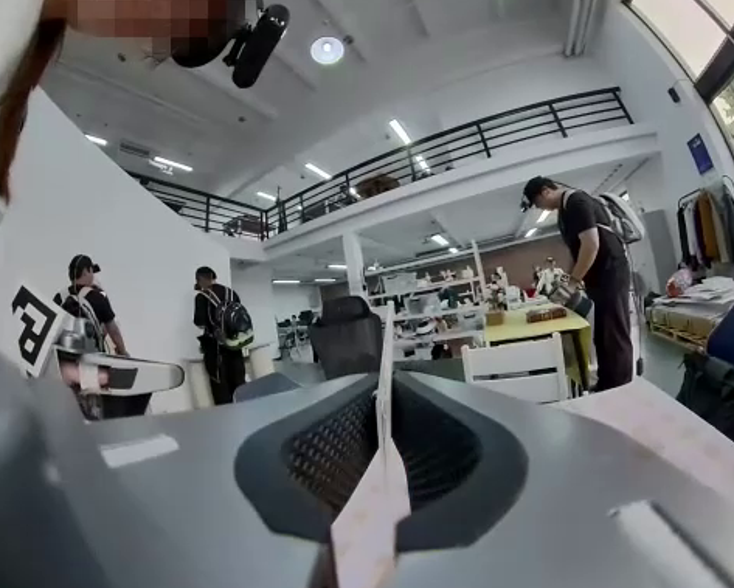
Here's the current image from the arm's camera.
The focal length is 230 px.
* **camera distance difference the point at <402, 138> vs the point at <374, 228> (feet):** 3.7
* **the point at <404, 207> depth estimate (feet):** 11.4
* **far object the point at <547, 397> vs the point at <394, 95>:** point at <394, 95>
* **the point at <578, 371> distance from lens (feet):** 3.7
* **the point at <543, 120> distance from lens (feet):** 8.1
